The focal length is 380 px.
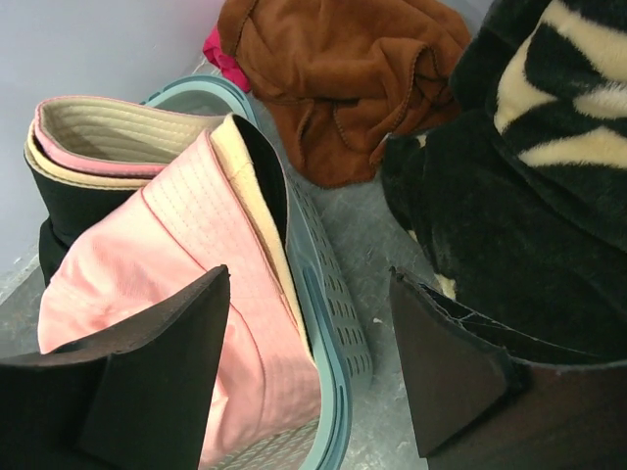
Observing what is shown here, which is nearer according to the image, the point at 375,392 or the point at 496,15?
the point at 496,15

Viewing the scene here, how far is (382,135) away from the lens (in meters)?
0.374

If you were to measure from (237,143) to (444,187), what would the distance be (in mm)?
139

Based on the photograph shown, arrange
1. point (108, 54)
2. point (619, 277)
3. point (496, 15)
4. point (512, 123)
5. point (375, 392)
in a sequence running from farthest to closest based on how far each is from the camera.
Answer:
point (108, 54) > point (375, 392) > point (496, 15) > point (512, 123) > point (619, 277)

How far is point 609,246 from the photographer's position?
0.560ft

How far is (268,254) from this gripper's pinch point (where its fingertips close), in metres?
0.049

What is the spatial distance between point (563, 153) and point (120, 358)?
7.62 inches

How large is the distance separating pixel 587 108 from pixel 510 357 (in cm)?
14.3

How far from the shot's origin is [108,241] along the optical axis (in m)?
0.215

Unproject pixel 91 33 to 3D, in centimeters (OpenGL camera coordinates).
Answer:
(-23.6, 21.6, -40.3)

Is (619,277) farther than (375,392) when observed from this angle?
No

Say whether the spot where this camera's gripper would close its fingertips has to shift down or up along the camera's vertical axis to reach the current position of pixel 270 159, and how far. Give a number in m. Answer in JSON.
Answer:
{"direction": "up", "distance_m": 0.061}

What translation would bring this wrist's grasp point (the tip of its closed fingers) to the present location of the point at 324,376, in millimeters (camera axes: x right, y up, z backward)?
(8, -55, -46)

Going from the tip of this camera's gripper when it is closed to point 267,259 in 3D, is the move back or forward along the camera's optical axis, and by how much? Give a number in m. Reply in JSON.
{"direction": "forward", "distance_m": 0.044}

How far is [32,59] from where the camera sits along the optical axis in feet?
1.269

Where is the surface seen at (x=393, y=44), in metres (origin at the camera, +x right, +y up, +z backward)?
(0.074, 0.176, -0.349)

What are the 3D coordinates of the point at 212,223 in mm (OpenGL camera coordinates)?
(-52, 6, -195)

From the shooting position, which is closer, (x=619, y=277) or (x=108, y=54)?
(x=619, y=277)

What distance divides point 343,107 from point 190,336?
33.7cm

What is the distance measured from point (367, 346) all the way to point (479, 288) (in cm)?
14.6

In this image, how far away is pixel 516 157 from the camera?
0.205 m

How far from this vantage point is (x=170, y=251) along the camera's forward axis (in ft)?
0.695

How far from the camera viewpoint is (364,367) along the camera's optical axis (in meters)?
0.319

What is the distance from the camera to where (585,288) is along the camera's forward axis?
0.593 ft

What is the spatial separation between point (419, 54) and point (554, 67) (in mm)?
188

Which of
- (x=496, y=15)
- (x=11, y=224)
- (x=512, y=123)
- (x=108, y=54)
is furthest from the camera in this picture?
(x=11, y=224)

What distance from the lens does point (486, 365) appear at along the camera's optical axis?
2.71 inches
